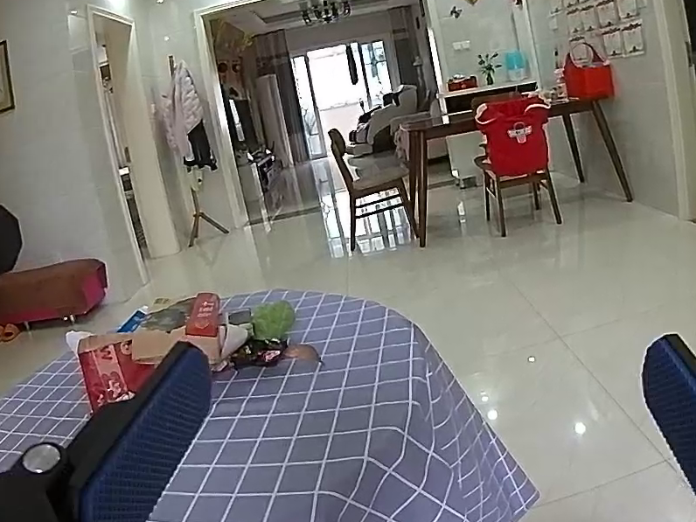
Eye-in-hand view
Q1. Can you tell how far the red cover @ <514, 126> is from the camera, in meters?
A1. 2.947 meters

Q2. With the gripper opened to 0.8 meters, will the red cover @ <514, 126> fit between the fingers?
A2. Yes

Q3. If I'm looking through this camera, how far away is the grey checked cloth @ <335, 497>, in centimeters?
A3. 32.3 centimeters

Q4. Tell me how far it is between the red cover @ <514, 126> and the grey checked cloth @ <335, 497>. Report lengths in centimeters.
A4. 274.0 centimeters

